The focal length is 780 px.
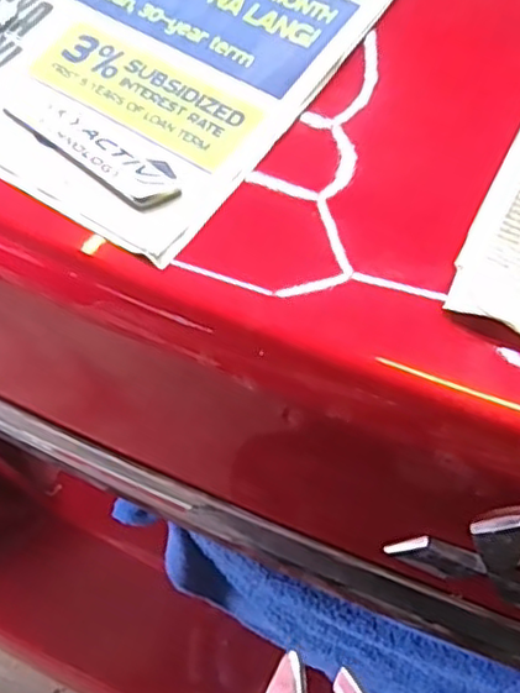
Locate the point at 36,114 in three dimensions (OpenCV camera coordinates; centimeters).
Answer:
(-11.5, -11.9, 39.7)

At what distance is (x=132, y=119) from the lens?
0.390 metres

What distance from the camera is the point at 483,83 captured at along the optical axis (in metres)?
0.389

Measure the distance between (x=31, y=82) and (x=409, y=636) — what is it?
17.20 inches

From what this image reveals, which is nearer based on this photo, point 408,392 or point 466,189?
point 408,392

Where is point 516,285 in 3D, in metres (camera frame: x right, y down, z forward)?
(0.111, -0.026, 0.336)

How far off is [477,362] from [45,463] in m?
0.478

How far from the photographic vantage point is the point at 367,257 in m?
0.344

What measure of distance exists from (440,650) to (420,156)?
35.8cm

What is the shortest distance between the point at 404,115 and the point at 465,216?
0.066m

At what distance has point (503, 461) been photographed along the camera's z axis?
0.317 meters

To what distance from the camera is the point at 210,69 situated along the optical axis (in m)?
0.405

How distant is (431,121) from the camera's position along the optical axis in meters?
0.380

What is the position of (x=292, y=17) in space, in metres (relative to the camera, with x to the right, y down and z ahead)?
(0.017, -0.177, 0.419)

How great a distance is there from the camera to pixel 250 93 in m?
0.395

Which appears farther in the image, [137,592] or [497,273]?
[137,592]

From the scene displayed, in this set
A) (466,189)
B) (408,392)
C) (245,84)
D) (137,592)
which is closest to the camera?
(408,392)

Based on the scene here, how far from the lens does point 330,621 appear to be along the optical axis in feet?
1.863

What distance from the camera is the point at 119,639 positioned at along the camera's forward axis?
741 millimetres

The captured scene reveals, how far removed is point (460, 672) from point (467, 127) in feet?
1.266

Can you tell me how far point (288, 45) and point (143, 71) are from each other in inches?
3.05

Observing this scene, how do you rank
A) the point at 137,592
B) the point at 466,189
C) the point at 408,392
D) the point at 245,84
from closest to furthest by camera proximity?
the point at 408,392 → the point at 466,189 → the point at 245,84 → the point at 137,592

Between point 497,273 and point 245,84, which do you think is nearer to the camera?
point 497,273
